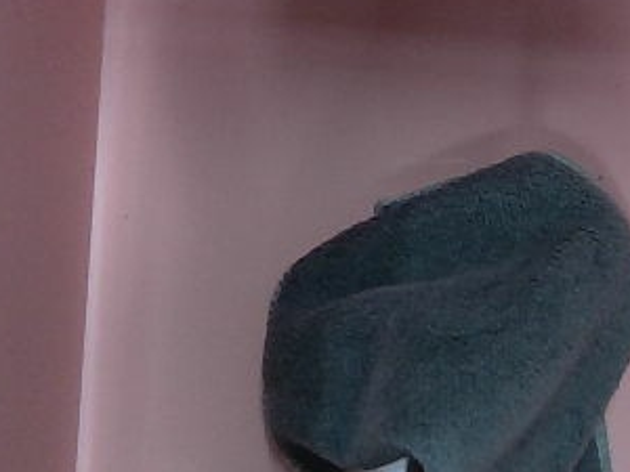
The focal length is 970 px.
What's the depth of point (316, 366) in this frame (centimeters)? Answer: 30.0
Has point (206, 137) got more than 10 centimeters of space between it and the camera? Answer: Yes.
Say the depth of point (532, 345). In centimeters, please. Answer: 26.4
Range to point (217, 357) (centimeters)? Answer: 33.4
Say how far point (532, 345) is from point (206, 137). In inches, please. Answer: 5.2
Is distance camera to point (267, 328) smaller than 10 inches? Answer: No.
